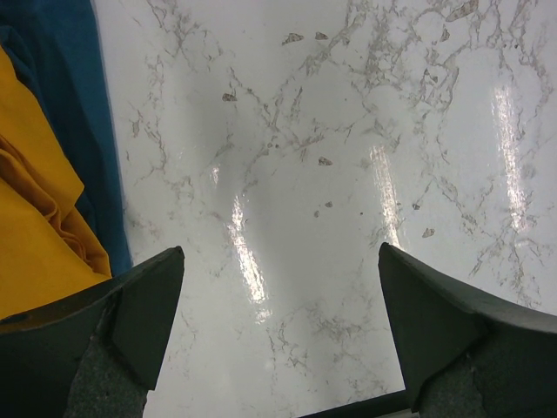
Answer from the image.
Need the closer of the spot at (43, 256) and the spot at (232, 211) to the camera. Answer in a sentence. The spot at (43, 256) is closest.
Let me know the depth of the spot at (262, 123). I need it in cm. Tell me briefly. Close to 25.4cm.
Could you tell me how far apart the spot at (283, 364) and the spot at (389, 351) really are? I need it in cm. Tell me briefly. 9.3cm
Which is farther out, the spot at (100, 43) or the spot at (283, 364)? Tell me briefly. the spot at (283, 364)
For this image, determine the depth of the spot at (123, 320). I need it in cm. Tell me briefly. Roughly 9.3cm from the viewpoint.
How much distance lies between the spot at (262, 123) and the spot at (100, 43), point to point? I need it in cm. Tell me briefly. Just about 12.6cm.
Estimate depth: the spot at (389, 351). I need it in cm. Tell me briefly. 29.5cm, roughly.
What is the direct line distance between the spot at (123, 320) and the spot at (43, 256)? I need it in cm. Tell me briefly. Approximately 13.1cm.
